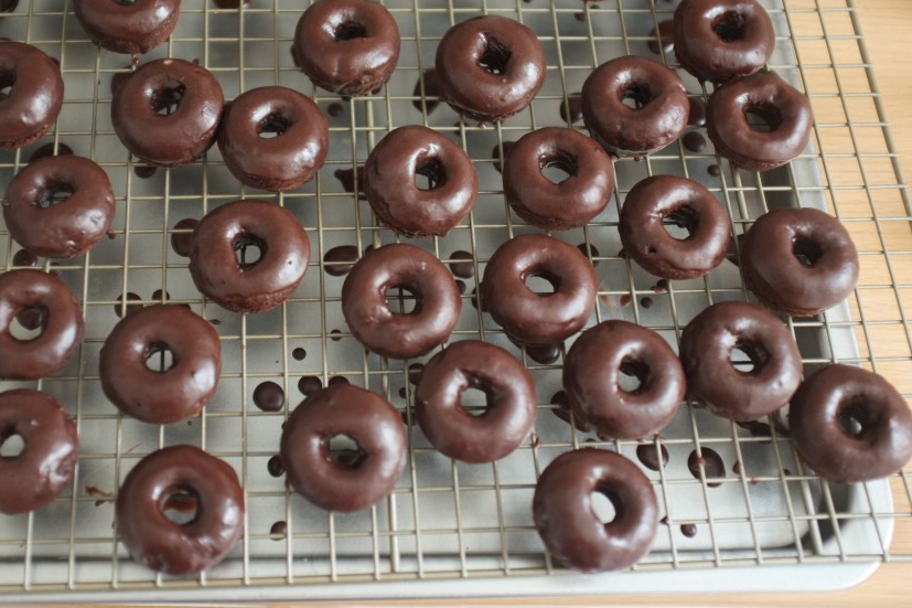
**More than 100 millimetres wide: is that true of the mini donut seen at (172, 534)? Format: JSON**
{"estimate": false}

